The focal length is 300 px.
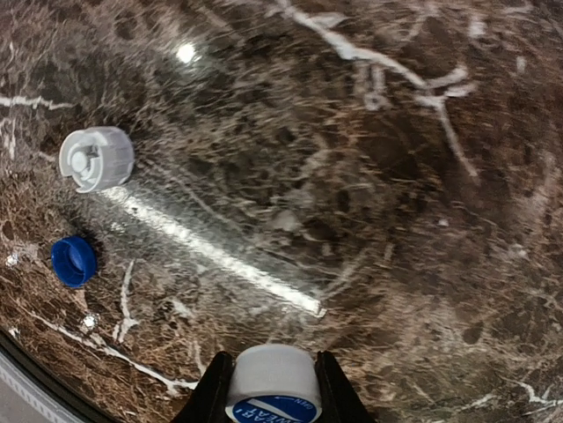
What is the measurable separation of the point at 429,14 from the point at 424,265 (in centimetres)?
12.3

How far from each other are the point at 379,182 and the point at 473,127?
56 millimetres

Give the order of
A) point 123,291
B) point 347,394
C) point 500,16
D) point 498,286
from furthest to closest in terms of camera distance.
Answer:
1. point 123,291
2. point 498,286
3. point 500,16
4. point 347,394

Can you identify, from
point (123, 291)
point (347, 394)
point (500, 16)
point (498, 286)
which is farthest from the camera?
point (123, 291)

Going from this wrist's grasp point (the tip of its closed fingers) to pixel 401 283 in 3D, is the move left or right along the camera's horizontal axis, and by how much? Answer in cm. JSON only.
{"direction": "right", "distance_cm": 6.5}

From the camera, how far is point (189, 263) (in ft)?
0.501

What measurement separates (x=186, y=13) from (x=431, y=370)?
0.800 feet

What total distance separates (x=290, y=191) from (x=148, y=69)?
0.307ft

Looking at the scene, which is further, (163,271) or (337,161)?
(163,271)

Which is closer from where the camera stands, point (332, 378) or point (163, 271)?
point (332, 378)

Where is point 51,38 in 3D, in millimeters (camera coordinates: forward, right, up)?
(130, -137, 107)

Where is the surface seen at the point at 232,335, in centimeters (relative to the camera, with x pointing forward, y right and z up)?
(16.1, -2.3, -7.0)

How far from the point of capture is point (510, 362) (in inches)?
5.78

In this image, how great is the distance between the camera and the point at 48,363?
0.666 ft

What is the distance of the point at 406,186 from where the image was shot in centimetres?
12.9

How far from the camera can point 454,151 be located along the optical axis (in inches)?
4.81

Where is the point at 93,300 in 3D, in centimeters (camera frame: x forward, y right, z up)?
(17.0, -11.9, -5.9)

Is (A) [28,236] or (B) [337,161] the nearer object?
(B) [337,161]

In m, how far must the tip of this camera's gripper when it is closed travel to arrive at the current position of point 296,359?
0.018

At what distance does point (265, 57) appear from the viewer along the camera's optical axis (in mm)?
123

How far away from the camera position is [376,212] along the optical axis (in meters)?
0.134

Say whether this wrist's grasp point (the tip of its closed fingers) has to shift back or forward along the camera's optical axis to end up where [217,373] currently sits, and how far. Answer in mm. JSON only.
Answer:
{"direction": "back", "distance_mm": 17}

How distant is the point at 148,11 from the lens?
0.399 ft

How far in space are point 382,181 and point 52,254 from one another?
0.193 m

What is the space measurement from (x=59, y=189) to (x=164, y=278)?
8.7 cm

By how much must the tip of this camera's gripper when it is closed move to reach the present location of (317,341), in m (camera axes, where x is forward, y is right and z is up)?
(0.062, 0.024, -0.020)

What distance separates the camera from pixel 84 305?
0.173 m
